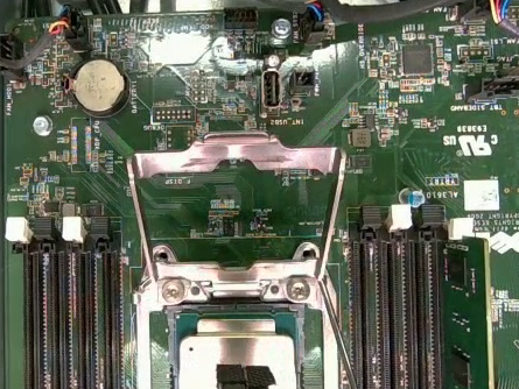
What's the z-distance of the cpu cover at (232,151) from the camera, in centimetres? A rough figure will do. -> 17 centimetres.
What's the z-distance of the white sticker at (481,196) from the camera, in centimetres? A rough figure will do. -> 17 centimetres.
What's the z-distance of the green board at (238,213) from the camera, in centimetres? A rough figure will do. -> 18 centimetres.
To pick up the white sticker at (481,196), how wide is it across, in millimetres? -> 13 millimetres.
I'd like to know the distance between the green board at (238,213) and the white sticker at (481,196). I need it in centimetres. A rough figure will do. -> 9 centimetres.
